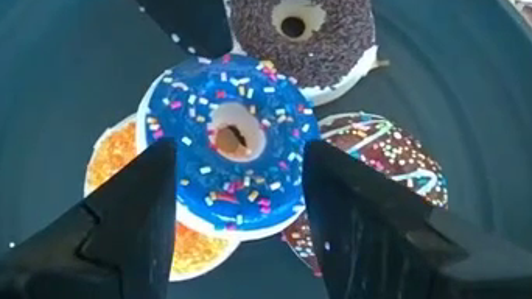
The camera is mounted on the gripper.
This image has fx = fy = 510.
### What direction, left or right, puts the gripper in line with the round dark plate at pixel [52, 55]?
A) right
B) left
B)

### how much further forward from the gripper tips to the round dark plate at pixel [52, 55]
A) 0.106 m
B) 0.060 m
B)

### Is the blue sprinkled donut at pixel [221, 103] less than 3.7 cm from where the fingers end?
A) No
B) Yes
B)

